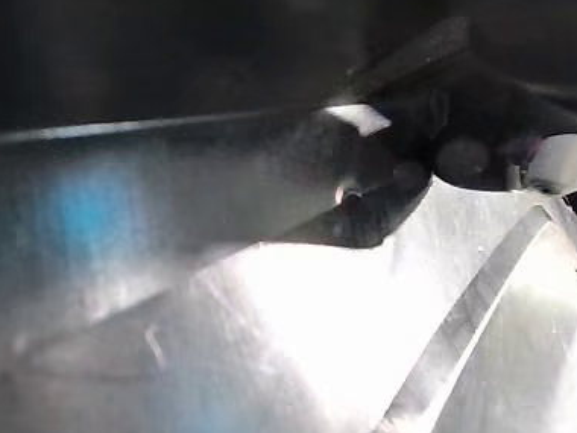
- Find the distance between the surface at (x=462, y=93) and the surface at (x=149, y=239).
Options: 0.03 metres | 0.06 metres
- 0.06 metres
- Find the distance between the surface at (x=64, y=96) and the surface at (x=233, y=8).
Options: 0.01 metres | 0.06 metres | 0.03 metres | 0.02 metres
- 0.03 metres
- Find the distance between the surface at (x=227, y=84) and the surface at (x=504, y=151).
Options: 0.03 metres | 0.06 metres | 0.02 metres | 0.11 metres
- 0.06 metres
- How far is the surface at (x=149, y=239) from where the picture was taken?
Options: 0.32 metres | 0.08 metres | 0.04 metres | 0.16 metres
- 0.08 metres
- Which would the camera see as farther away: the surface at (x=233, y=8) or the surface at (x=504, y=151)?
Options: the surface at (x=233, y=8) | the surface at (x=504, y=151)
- the surface at (x=504, y=151)
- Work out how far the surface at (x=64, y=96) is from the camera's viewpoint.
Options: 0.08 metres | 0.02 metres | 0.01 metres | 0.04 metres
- 0.08 metres
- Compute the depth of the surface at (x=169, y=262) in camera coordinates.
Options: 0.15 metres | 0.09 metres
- 0.09 metres
